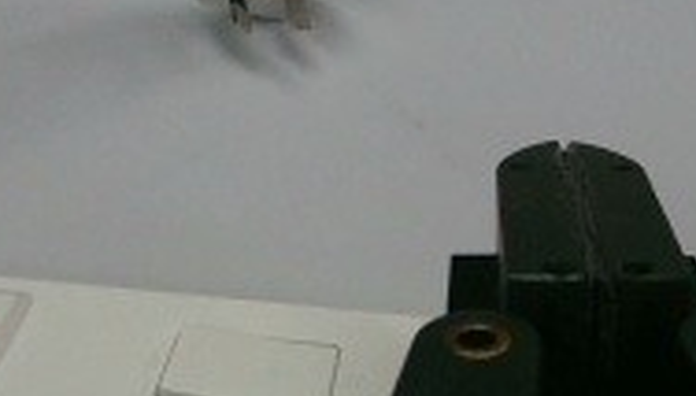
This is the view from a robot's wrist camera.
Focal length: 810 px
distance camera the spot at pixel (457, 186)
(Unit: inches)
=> The depth is 8.1 in.
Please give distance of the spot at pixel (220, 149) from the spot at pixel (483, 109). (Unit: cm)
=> Somewhere around 7.2 cm.
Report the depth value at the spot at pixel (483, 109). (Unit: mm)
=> Close to 226 mm.
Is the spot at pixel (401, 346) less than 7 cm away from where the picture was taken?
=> No.
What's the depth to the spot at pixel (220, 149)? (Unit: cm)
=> Its depth is about 22.2 cm.
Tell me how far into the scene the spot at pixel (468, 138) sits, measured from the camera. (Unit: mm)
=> About 218 mm from the camera.
